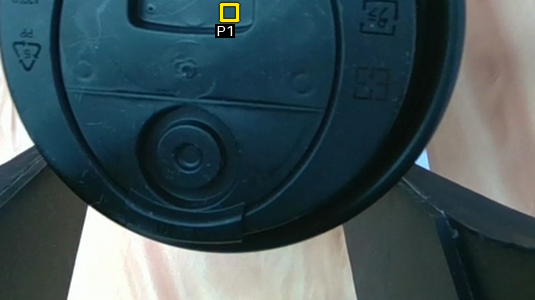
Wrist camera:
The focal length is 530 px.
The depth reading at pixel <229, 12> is 8.8 cm.
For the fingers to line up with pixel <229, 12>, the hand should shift 0.3 cm to the right.
